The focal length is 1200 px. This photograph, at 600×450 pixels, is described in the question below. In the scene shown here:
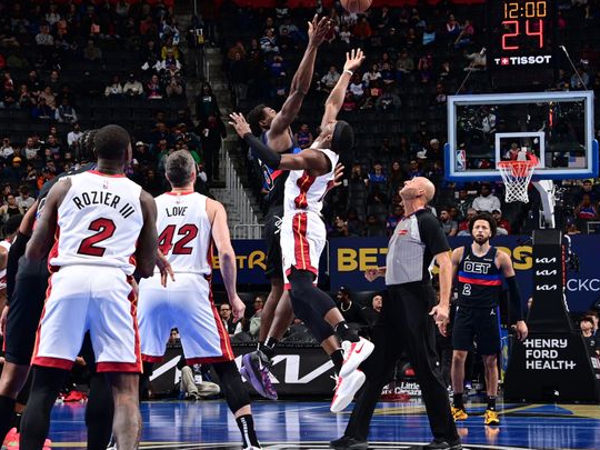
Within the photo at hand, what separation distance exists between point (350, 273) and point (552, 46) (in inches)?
212

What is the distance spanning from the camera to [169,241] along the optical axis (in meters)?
8.73

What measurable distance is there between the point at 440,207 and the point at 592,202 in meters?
2.97

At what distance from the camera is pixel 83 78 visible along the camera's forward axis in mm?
30460

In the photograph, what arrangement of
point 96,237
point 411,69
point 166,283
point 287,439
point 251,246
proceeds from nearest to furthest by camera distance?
point 96,237
point 166,283
point 287,439
point 251,246
point 411,69

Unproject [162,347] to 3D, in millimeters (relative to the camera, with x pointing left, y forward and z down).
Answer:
(1001, 8769, 892)

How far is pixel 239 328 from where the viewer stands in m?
19.4

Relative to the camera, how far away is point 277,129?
377 inches

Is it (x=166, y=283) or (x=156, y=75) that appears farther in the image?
(x=156, y=75)

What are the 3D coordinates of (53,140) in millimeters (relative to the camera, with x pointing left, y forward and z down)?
(5452, 26649, -1871)

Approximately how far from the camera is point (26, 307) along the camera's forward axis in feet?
24.7

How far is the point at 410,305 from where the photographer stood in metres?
9.82

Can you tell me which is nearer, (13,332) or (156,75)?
(13,332)

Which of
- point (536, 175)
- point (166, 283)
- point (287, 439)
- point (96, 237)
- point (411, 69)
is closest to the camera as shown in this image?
point (96, 237)

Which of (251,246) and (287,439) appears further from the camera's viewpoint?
(251,246)

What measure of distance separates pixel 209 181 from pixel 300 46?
7299 mm

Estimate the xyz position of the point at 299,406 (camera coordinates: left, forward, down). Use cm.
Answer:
(1, 1653, 249)

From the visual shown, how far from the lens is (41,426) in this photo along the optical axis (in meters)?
6.64

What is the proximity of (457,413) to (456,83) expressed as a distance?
632 inches

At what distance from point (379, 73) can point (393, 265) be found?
20374 millimetres

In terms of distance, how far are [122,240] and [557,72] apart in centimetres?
1439

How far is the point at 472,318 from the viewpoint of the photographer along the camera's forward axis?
14.1 meters

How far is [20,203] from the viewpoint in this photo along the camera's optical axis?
2290 cm
